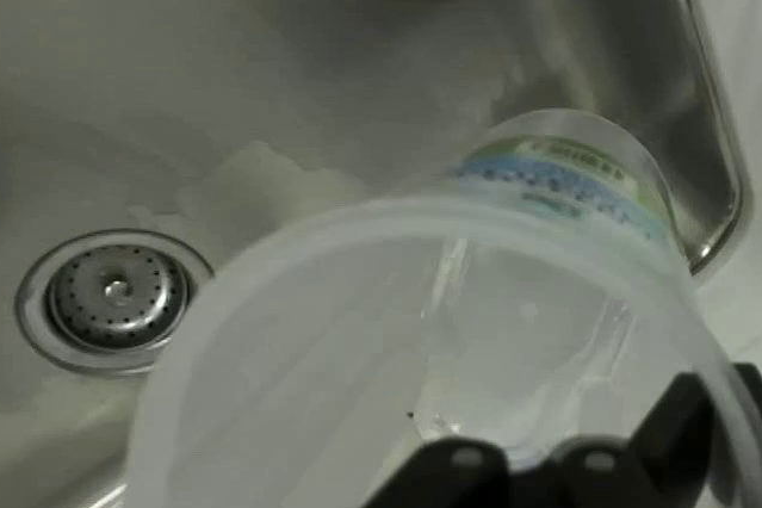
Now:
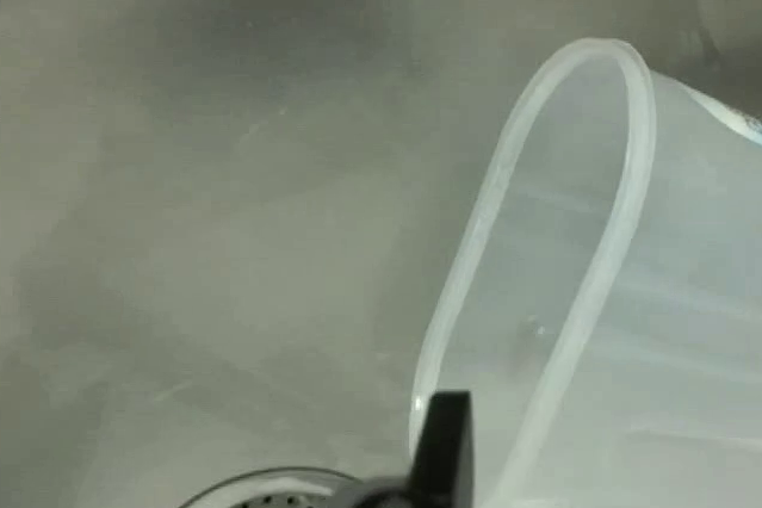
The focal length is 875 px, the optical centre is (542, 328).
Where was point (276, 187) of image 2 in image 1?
[30, 50]
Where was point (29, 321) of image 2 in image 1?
out of view
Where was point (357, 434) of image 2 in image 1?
[144, 201]
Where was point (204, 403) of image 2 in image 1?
[27, 195]
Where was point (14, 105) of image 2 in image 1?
out of view
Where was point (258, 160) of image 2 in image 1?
[10, 33]
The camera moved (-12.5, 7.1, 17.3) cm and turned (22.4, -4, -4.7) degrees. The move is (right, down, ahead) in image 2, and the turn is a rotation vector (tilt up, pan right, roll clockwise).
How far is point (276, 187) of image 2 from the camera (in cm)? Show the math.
Same point in image 1: (30, 50)
Lens distortion: small
Without the rotation = (30, 50) rotated by (-22.4, 4, 4.7) degrees = (141, 369)
Parallax in y = 369 - 187 = 182 px
Pixels from centre = 369 - 328 = 41 px
Depth = (focal length * move down - pixels from centre * move ahead) / parallax = (875 * 7.1 - 41 * 17.3) / 182 = (6212.5 - 709.3) / 182 = 5503.2 / 182 = 30.2 cm
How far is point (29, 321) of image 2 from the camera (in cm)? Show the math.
Same point in image 1: out of view, so can't triangulate
Depth by eye ~ 29.0 cm
